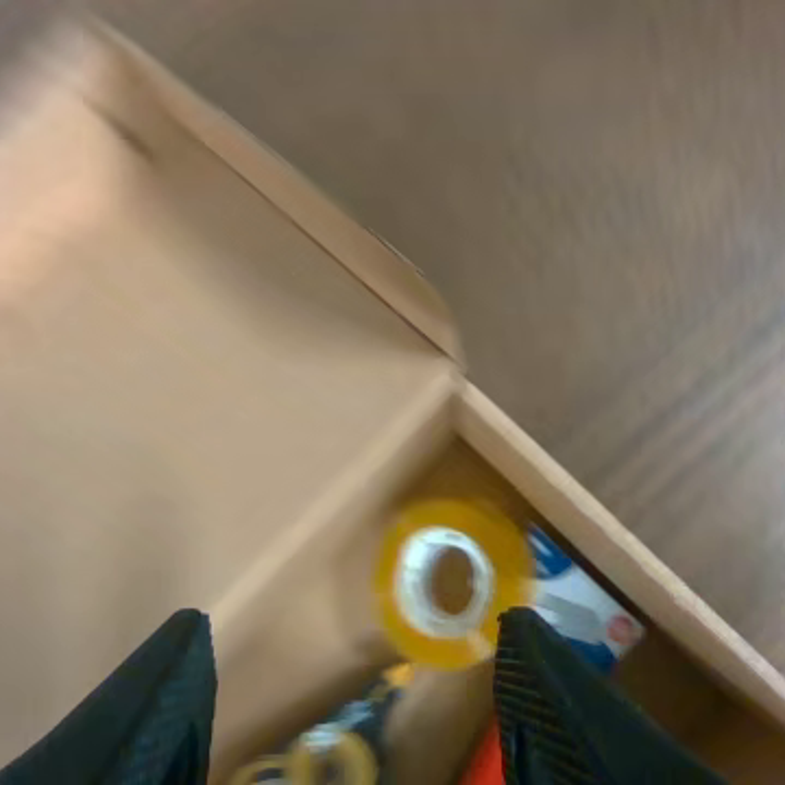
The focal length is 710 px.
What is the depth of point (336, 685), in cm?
26.6
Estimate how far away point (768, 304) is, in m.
0.26
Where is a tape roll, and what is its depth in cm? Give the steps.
Pixel: (452, 578)
Endpoints: (437, 665), (466, 502)
Size in the image = √((466 − 437)² + (665 − 502)²) = 166 px
Real size ≈ 5.7 cm
Depth = focal length × real size / size in the image = 710 × 5.7 / 166 = 24.4 cm
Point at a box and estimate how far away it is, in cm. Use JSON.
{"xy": [88, 406], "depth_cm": 20.8}
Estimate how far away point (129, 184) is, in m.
0.22
